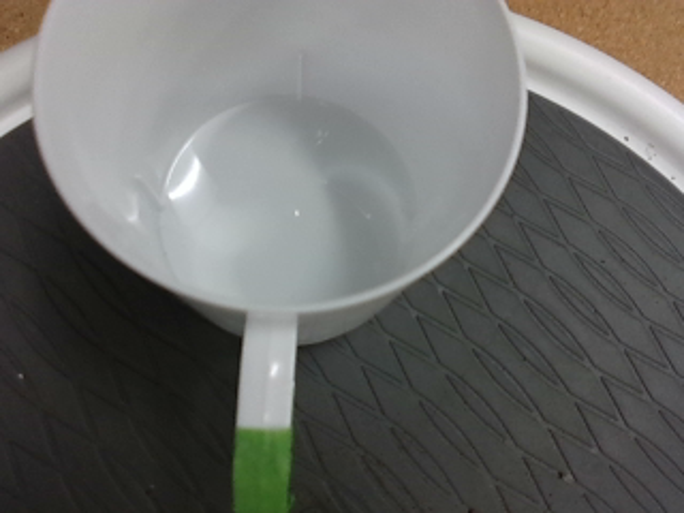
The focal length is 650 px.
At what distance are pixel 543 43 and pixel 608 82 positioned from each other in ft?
0.068

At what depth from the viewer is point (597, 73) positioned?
0.184 m

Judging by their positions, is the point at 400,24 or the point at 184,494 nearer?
the point at 400,24

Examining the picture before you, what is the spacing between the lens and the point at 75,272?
0.551ft

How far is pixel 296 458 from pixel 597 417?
0.253 ft

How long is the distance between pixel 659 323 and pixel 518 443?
0.168ft

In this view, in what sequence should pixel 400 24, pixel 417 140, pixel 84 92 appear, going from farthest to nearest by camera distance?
pixel 417 140 > pixel 400 24 > pixel 84 92

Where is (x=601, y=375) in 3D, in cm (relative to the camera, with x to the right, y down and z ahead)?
(6.5, 3.1, 17.2)

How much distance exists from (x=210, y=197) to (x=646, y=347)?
0.395 feet

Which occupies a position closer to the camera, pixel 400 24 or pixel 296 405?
pixel 400 24

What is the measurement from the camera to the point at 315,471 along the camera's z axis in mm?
159

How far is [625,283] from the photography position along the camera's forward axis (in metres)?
0.179

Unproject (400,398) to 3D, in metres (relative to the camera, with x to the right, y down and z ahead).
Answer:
(0.012, 0.036, 0.165)

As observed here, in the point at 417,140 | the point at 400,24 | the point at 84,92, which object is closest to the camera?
the point at 84,92

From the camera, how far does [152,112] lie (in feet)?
0.465

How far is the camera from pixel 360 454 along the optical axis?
0.161 meters

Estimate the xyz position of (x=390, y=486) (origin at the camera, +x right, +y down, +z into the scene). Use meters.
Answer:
(0.009, 0.056, 0.159)

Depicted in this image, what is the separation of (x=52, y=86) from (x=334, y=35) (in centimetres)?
6.6

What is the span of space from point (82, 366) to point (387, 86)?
10.0 cm

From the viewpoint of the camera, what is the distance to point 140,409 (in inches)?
6.31

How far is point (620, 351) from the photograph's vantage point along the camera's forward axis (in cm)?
17.4

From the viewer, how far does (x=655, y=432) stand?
0.169 m

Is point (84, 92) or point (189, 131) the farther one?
point (189, 131)
